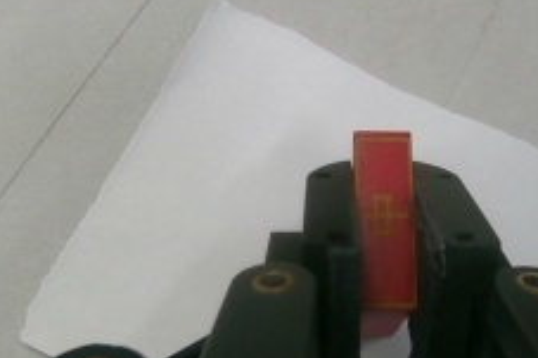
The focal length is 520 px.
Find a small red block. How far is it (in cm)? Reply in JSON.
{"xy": [385, 224], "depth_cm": 10.4}
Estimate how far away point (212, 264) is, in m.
0.128
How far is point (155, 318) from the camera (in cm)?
12.4
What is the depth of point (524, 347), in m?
0.069
